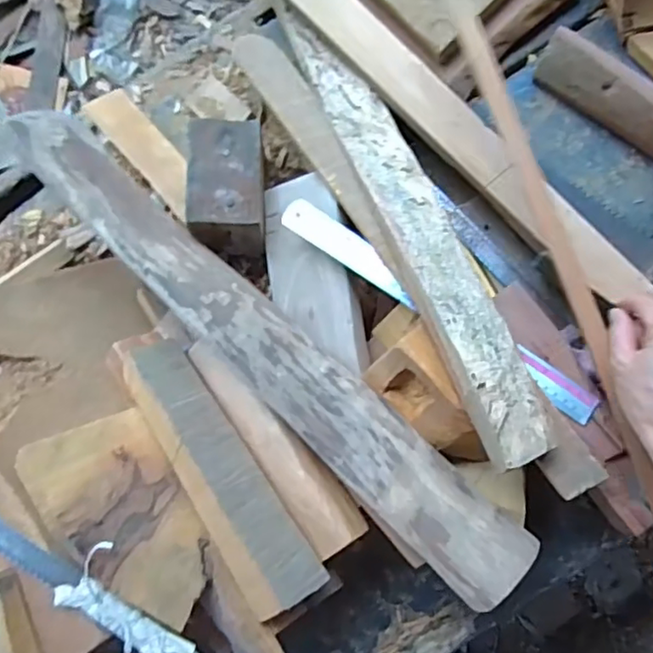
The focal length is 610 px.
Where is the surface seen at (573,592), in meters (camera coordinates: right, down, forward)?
(0.465, 0.500, 1.075)

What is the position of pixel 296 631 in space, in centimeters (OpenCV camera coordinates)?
(-2.9, 30.8, 59.6)

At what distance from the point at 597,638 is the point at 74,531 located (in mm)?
1033

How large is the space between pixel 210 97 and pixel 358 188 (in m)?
0.215

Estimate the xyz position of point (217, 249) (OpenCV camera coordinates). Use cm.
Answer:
(-10.0, -7.1, 58.9)

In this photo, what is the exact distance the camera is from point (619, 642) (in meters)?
1.071

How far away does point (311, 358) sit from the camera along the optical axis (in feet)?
1.733

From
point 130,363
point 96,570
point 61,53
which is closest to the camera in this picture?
point 96,570

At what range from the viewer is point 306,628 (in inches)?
23.34

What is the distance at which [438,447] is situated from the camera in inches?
20.51

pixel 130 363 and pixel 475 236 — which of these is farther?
pixel 475 236

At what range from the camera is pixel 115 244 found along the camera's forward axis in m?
0.531

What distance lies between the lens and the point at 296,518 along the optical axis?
0.499m

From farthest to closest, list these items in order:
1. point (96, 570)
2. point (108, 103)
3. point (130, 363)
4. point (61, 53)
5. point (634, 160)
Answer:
point (61, 53) → point (108, 103) → point (634, 160) → point (130, 363) → point (96, 570)

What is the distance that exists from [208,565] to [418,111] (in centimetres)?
44.5

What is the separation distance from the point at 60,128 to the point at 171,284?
18.1 cm

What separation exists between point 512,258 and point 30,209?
522mm

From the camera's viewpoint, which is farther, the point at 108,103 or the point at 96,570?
the point at 108,103

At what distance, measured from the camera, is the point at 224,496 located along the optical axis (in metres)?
0.477

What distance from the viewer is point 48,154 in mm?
548

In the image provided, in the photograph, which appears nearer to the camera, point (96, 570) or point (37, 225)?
point (96, 570)

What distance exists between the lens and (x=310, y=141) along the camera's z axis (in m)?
0.585

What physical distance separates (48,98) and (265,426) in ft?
3.692
